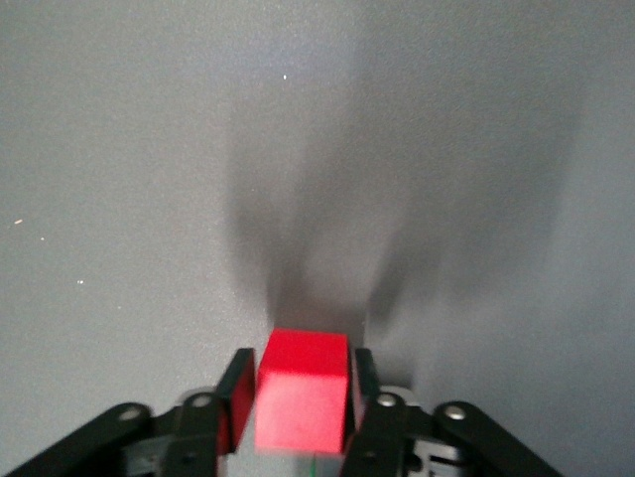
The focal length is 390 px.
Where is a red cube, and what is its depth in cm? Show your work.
Pixel: (303, 372)
Endpoints: (297, 450), (307, 332)
Size in pixels = √((307 - 297)² + (450 - 332)²) = 118 px
True size ≈ 4.7 cm
Depth = focal length · true size / size in pixels = 390 · 4.7 / 118 = 15.5 cm
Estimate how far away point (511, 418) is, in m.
0.187
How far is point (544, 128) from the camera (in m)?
0.156
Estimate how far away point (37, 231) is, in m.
0.172
